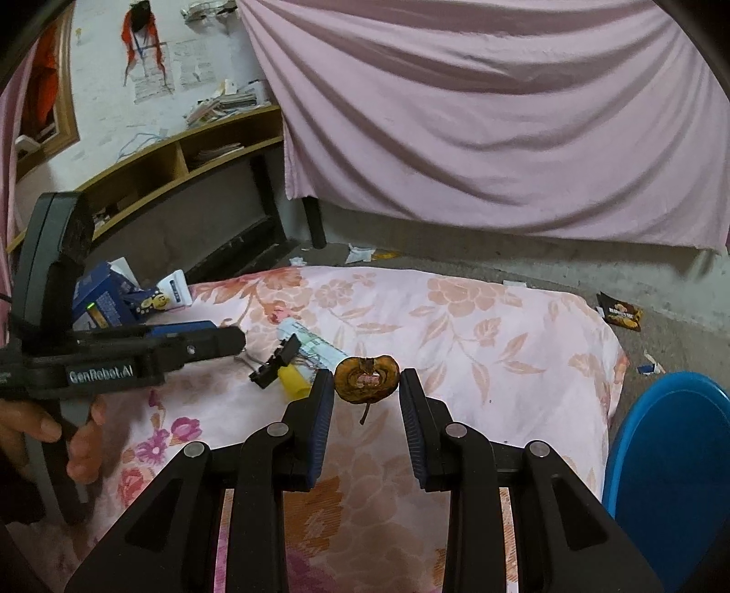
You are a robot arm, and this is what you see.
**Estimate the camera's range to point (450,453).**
7.1 cm.

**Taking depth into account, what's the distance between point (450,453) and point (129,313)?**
31.4 cm.

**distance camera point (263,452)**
6.8 cm.

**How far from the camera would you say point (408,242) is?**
114.0 cm.

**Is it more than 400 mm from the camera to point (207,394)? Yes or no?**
No.

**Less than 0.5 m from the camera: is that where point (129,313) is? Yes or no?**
Yes.

